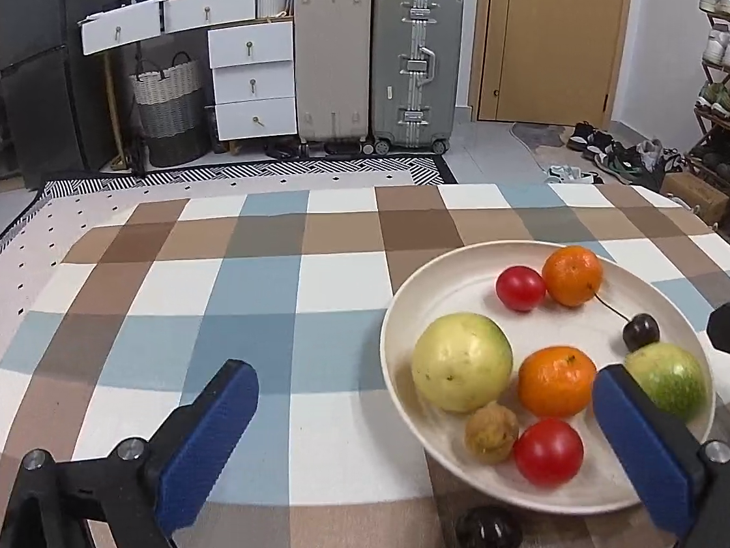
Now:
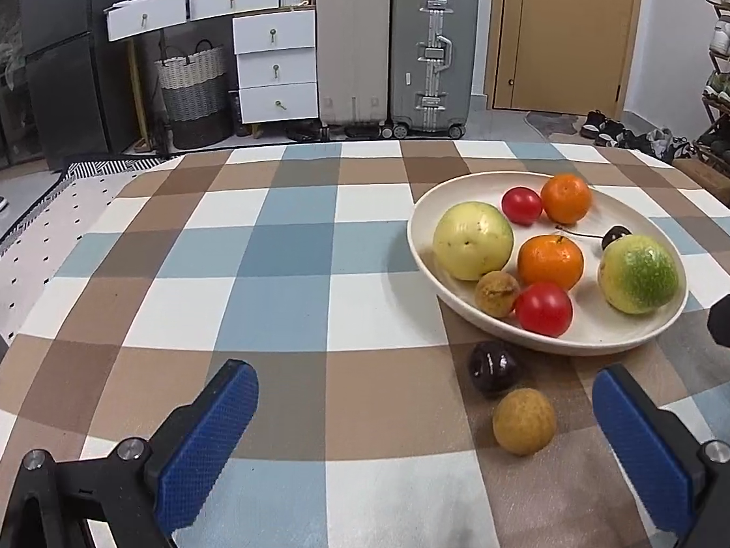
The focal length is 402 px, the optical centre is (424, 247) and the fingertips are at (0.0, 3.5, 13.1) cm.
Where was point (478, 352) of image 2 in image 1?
[469, 522]
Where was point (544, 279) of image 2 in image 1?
[549, 411]
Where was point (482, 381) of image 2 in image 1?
out of view
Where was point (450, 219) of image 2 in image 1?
[431, 343]
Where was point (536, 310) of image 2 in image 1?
[539, 459]
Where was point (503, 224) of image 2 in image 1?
[499, 348]
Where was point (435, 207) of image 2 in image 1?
[414, 305]
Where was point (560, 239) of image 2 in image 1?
[572, 357]
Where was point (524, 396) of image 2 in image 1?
out of view
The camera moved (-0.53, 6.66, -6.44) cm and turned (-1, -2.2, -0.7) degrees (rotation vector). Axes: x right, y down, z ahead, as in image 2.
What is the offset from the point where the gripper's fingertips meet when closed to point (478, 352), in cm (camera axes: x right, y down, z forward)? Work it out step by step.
Same point in image 1: (469, 522)
Lens distortion: too large to triangulate
Depth ~ 21.8 cm
Right of the camera ~ 3.0 cm
Down from the camera ~ 5.9 cm
From the fingertips = (right, down, depth) - fingertips = (3.0, 5.9, 21.8) - (0.0, 3.5, 13.1) = (3.0, 2.4, 8.7) cm
Would closing now pinch that exact spot? no
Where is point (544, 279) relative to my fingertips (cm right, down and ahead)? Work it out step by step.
Same point in image 1: (549, 411)
Lens distortion: too large to triangulate
Depth ~ 27.1 cm
Right of the camera ~ 8.4 cm
Down from the camera ~ 2.2 cm
From the fingertips = (right, down, depth) - fingertips = (8.4, 2.2, 27.1) - (0.0, 3.5, 13.1) = (8.4, -1.3, 14.0) cm
Would closing now pinch that exact spot? no
